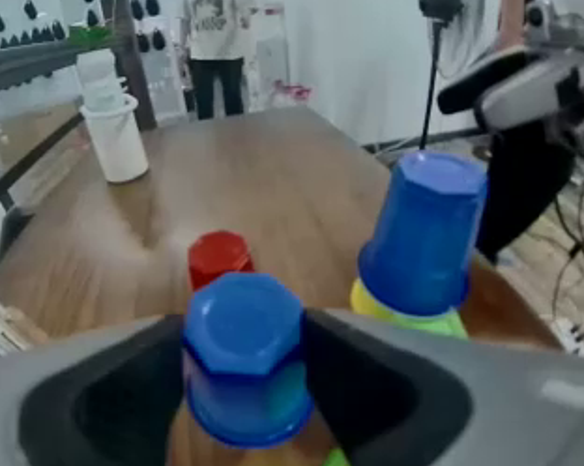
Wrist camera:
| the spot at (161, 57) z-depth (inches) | 102.5 |
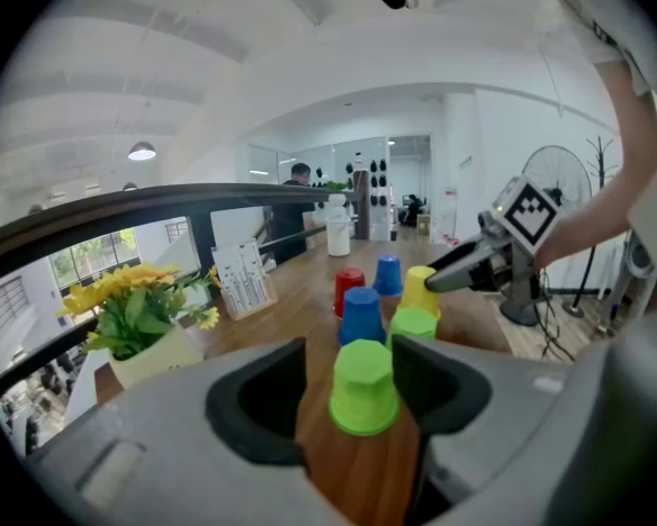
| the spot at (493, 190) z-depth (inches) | 42.5 |
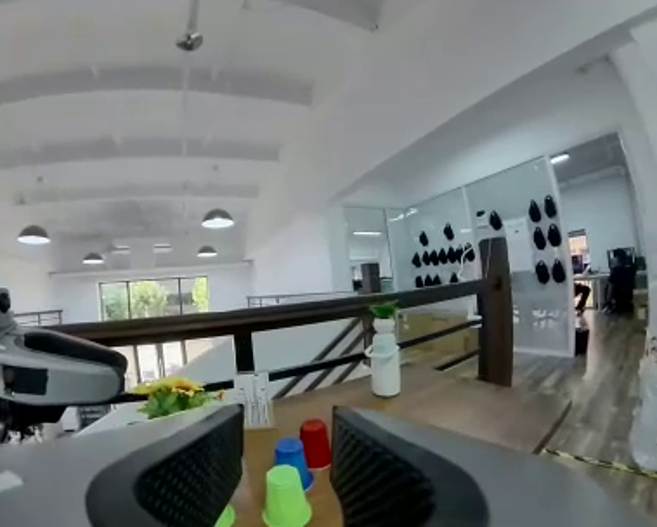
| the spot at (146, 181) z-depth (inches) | 147.4 |
